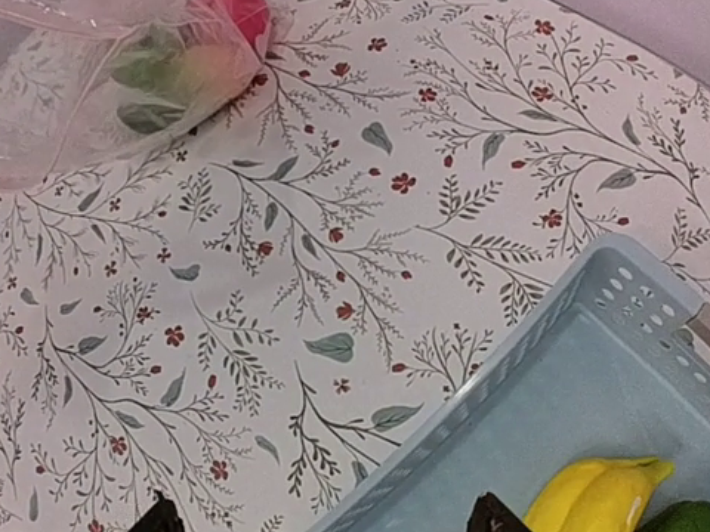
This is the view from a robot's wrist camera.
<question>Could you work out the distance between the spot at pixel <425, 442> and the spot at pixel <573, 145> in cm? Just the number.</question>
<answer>23.7</answer>
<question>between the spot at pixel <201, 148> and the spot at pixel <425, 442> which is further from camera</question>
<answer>spot at pixel <201, 148></answer>
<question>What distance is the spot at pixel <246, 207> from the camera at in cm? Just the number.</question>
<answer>37.7</answer>
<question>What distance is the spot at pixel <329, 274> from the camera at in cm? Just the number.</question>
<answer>34.4</answer>
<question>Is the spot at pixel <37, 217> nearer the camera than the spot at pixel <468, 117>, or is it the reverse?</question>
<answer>spot at pixel <468, 117></answer>
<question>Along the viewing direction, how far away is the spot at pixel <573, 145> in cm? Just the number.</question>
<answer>33.6</answer>
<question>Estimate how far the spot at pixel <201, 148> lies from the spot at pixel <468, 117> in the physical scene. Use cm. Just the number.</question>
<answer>22.1</answer>
